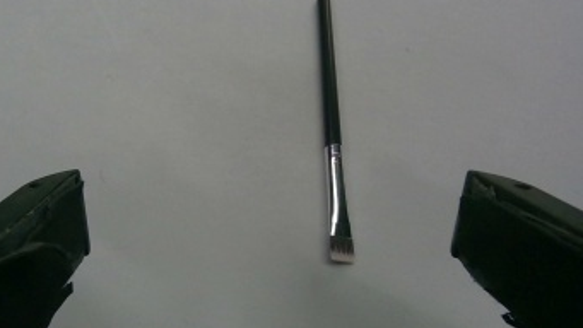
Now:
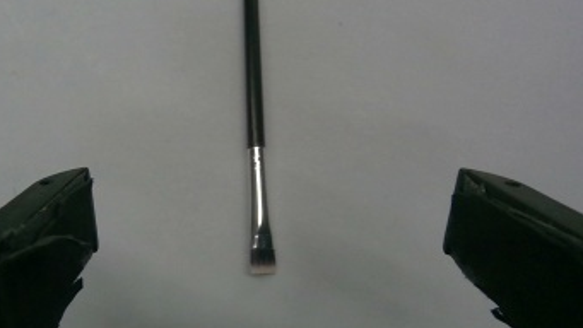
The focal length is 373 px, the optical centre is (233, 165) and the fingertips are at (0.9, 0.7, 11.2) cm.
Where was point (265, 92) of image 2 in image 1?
[341, 101]
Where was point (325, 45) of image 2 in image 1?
[395, 66]
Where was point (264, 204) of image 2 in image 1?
[341, 196]
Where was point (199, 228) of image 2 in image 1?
[276, 216]
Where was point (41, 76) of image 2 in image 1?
[133, 80]
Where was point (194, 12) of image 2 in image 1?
[273, 35]
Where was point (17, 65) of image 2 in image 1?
[112, 70]
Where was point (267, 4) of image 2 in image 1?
[340, 31]
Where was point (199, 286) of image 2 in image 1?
[275, 271]
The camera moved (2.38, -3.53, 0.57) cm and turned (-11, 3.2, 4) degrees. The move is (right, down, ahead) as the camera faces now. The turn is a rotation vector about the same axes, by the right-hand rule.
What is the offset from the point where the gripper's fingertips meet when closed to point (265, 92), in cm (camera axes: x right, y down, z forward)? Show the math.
Match in image 1: (341, 101)
Lens distortion: small
Corrected for the turn = (341, 101) rotated by (11, -3.2, -4) degrees = (317, 18)
Disparity in y = 18 − 92 = -74 px
Pixels from centre = 18 − 165 = -147 px
Depth = (focal length × move down − pixels from centre × move ahead) ÷ disparity = (373 × (-3.53) − (-147) × 0.57) ÷ (-74) = (-1316.69 − (-83.79)) ÷ (-74) = -1232.9 ÷ (-74) = 16.7 cm
Right of the camera = (x − centre x) × depth ÷ focal length = (265 − 233) × 16.7 ÷ 373 = 1.4 cm
Down from the camera = (y − centre y) × depth ÷ focal length = (92 − 165) × 16.7 ÷ 373 = -3.3 cm
From the fingertips = (right, down, depth) − fingertips = (1.4, -3.3, 16.7) − (0.9, 0.7, 11.2) = (0.5, -4.0, 5.5) cm
Would the fingertips close on that exact spot? no
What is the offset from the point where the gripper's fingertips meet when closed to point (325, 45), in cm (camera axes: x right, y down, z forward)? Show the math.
Match in image 1: (395, 66)
Lens distortion: small
Corrected for the turn = (395, 66) rotated by (11, -3.2, -4) degrees = (372, -24)
Disparity in y = -24 − 45 = -69 px
Pixels from centre = -24 − 165 = -189 px
Depth = (focal length × move down − pixels from centre × move ahead) ÷ disparity = (373 × (-3.53) − (-189) × 0.57) ÷ (-69) = (-1316.69 − (-107.73)) ÷ (-69) = -1208.96 ÷ (-69) = 17.5 cm
Right of the camera = (x − centre x) × depth ÷ focal length = (325 − 233) × 17.5 ÷ 373 = 4.3 cm
Down from the camera = (y − centre y) × depth ÷ focal length = (45 − 165) × 17.5 ÷ 373 = -5.6 cm
From the fingertips = (right, down, depth) − fingertips = (4.3, -5.6, 17.5) − (0.9, 0.7, 11.2) = (3.4, -6.3, 6.3) cm
Would the fingertips close on that exact spot? no
